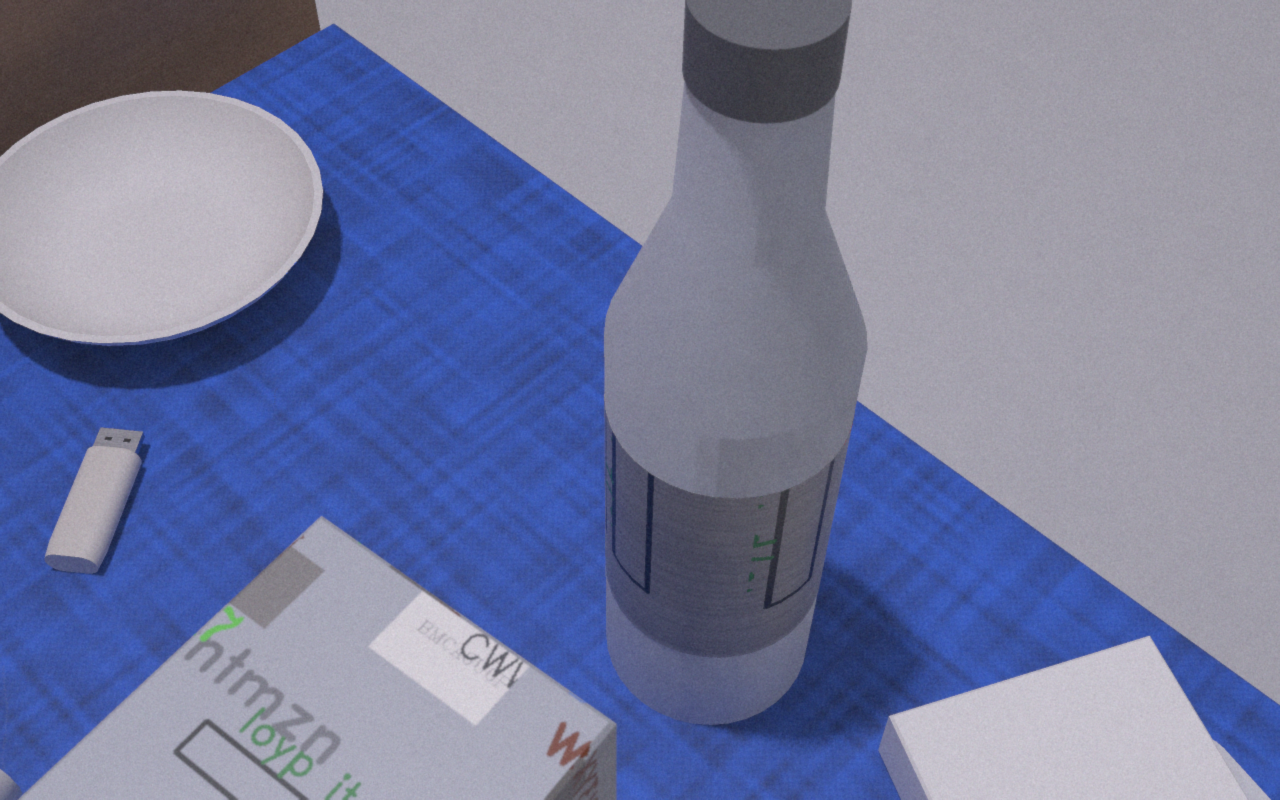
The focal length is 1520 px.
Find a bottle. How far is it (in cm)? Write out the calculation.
Location: (732, 374)
Edges: (604, 362), (864, 362)
Apparent span = 864 - 604 = 260 px
Real span ~ 5.8 cm
Distance = focal length * real span / apparent span = 1520 * 5.8 / 260 = 33.9 cm
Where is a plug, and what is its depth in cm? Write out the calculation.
Location: (95, 502)
Edges: (71, 489), (123, 509)
Apparent span = sqrt((123 - 71)**2 + (509 - 489)**2) = 56 px
Real span ~ 1.8 cm
Distance = focal length * real span / apparent span = 1520 * 1.8 / 56 = 48.9 cm
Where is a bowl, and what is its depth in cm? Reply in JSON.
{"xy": [151, 216], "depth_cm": 55.4}
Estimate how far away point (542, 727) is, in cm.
20.6
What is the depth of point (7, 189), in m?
0.54
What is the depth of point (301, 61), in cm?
61.5
